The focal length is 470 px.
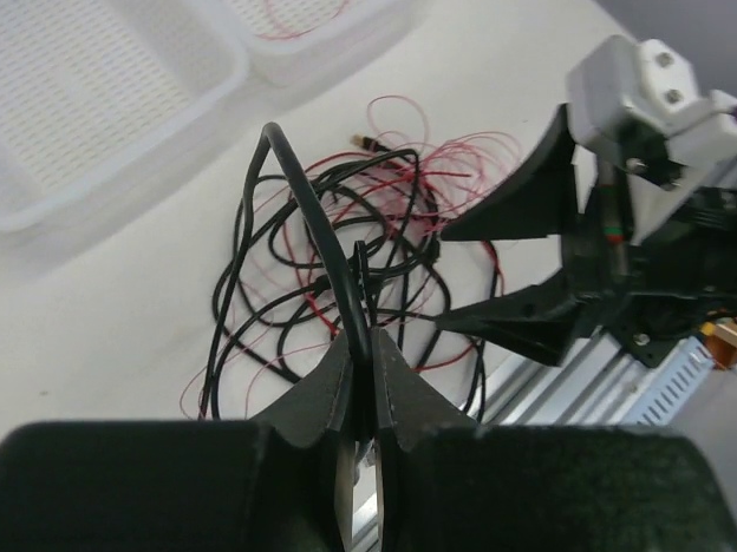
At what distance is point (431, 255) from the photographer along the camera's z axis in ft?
1.618

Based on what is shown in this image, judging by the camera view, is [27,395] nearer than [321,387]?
No

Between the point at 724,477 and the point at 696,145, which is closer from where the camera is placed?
the point at 696,145

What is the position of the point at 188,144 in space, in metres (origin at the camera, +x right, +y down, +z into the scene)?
(-0.182, -0.131, 0.461)

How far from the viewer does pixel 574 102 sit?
0.615ft

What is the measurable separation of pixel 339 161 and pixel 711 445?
1.670ft

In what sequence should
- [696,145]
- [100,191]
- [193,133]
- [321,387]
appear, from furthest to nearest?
[193,133] > [100,191] > [696,145] > [321,387]

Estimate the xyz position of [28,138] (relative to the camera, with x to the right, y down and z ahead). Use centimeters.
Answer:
(-35.3, -14.3, 47.2)

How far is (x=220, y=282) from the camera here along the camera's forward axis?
1.507 feet

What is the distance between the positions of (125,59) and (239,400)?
39.5cm

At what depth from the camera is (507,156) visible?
54.7cm

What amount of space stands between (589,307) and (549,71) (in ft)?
1.596

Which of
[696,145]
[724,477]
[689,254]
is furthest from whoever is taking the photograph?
[724,477]

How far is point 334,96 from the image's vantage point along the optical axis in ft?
1.768

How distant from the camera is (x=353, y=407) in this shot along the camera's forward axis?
4.04 inches

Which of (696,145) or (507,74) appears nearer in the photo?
(696,145)

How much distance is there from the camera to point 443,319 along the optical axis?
0.291 metres

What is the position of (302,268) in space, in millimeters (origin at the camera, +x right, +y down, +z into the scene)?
(-70, -7, 472)

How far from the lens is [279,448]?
1.56 inches

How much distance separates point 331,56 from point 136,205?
10.66 inches

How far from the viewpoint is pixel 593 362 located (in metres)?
0.494

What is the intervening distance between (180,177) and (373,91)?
24.2 centimetres

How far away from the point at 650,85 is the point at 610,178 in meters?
0.055
